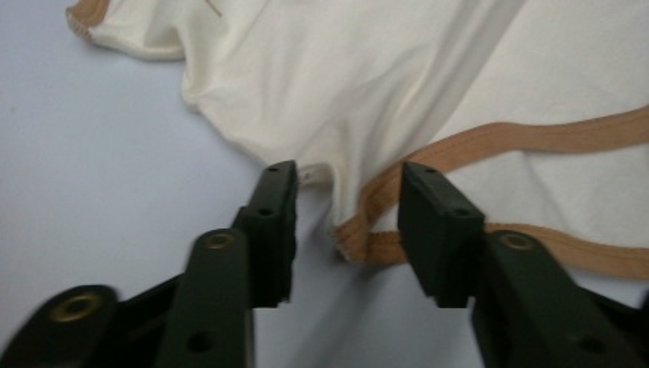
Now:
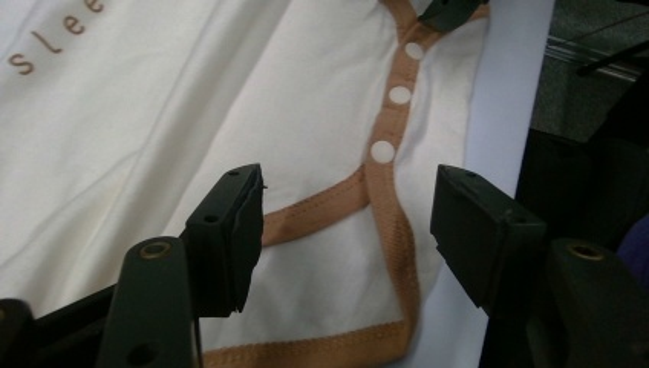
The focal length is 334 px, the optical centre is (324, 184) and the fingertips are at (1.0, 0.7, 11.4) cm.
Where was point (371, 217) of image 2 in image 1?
out of view
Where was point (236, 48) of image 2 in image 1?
out of view
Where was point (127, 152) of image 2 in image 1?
[412, 45]
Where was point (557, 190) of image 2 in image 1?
out of view
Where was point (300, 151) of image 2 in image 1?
[589, 73]
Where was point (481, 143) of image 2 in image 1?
out of view
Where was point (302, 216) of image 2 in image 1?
[590, 134]
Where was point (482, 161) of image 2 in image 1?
out of view
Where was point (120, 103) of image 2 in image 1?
[403, 2]
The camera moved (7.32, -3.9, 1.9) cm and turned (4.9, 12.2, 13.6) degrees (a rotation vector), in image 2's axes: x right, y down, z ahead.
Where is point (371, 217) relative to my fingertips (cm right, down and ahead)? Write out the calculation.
Same point in image 1: out of view, so can't triangulate
Estimated depth ≈ 12.4 cm
Right of the camera = (x - centre x) × depth / focal length = (371 - 324) × 12.4 / 334 = 1.7 cm
Down from the camera = (y - centre y) × depth / focal length = (217 - 184) × 12.4 / 334 = 1.2 cm
Offset = (right, down, depth) - fingertips = (1.7, 1.2, 12.4) - (1.0, 0.7, 11.4) = (0.7, 0.5, 1.0) cm
Is that point where the fingertips would close? maybe
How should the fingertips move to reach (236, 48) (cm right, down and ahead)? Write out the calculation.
Same point in image 1: out of view, so can't triangulate
Estimated depth ≈ 15.7 cm
Right of the camera = (x - centre x) × depth / focal length = (236 - 324) × 15.7 / 334 = -4.1 cm
Down from the camera = (y - centre y) × depth / focal length = (48 - 184) × 15.7 / 334 = -6.4 cm
Offset = (right, down, depth) - fingertips = (-4.1, -6.4, 15.7) - (1.0, 0.7, 11.4) = (-5.1, -7.1, 4.3) cm
Is that point where the fingertips would close? no
